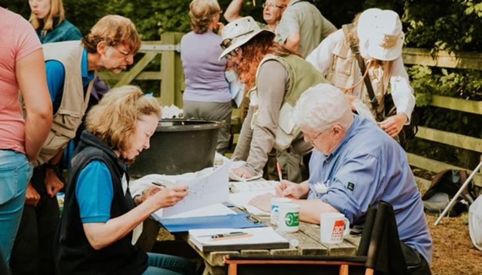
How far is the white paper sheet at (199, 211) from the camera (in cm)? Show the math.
Edge pixels: (151, 215), (233, 210)
Actual size ~ 37.1 cm
Apparent size = sqrt((233 - 151)**2 + (215 - 210)**2) = 82 px
Focal length ~ 850 px
Distance = focal length * actual size / apparent size = 850 * 37.1 / 82 = 384.6 cm
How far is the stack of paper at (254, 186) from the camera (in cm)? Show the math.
Edge pixels: (230, 186), (277, 184)
Actual size ~ 24.7 cm
Apparent size = sqrt((277 - 230)**2 + (186 - 184)**2) = 47 px
Distance = focal length * actual size / apparent size = 850 * 24.7 / 47 = 446.7 cm
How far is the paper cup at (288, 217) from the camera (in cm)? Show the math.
Edge pixels: (288, 203), (288, 232)
Actual size ~ 12.1 cm
Apparent size = 232 - 203 = 29 px
Distance = focal length * actual size / apparent size = 850 * 12.1 / 29 = 354.7 cm
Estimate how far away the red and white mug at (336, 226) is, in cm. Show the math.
Edge pixels: (334, 212), (334, 244)
Actual size ~ 12.4 cm
Apparent size = 244 - 212 = 32 px
Distance = focal length * actual size / apparent size = 850 * 12.4 / 32 = 329.4 cm
